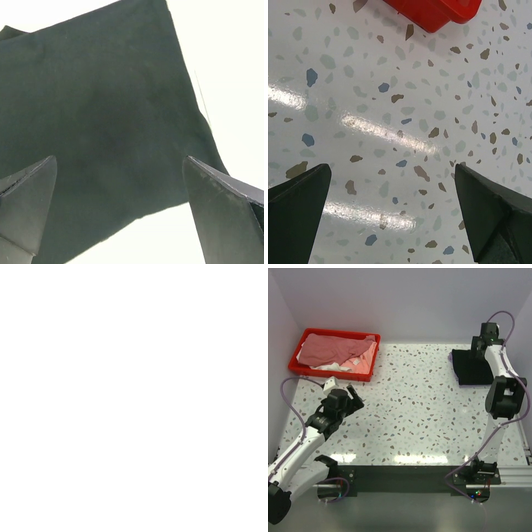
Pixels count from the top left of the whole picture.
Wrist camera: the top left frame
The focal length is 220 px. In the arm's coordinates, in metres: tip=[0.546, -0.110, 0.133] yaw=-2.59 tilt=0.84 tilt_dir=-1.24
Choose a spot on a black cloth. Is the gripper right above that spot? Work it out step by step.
Black cloth: pixel (89, 110)
Spot straight below the gripper: (101, 147)
Offset right in the picture ~ -0.012 m
Offset up in the picture ~ 0.039 m
Picture right, in the arm's axes = (cos(yaw), sin(yaw)) = (cos(-2.59), sin(-2.59)) = (-0.852, -0.524)
Picture up, in the arm's axes = (-sin(yaw), cos(yaw)) = (0.524, -0.852)
Move = offset right * picture right + offset up * picture up = -0.012 * (-0.852, -0.524) + 0.039 * (0.524, -0.852) = (0.031, -0.027) m
Goal = tip + move = (0.546, -0.110) + (0.031, -0.027) = (0.577, -0.137) m
Length of the move = sqrt(0.031**2 + (-0.027)**2) = 0.041 m
Lined up (within 0.02 m)? 0.041 >= 0.02, so no
